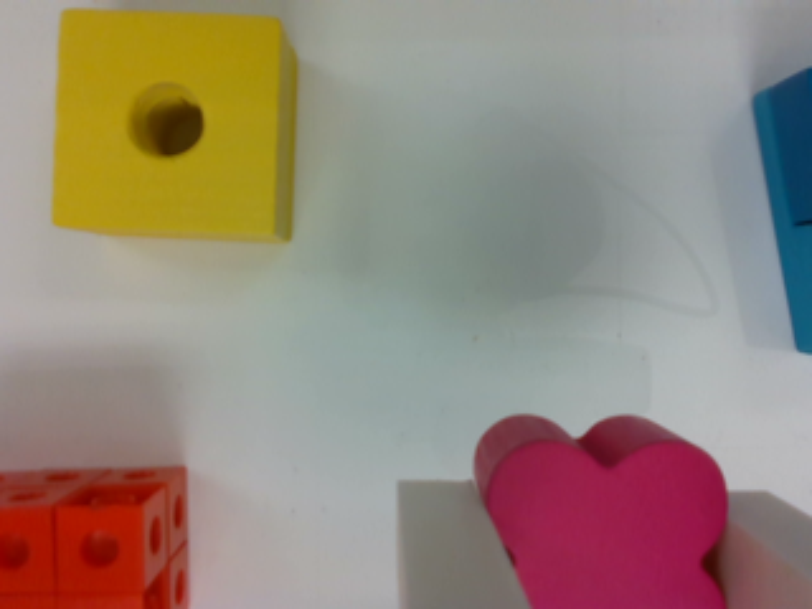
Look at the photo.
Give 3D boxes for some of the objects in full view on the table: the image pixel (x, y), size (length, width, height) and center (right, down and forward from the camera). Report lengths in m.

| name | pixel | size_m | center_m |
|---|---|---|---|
| yellow cube block | [178, 125] | [0.051, 0.050, 0.030] | [-0.053, -0.041, 0.192] |

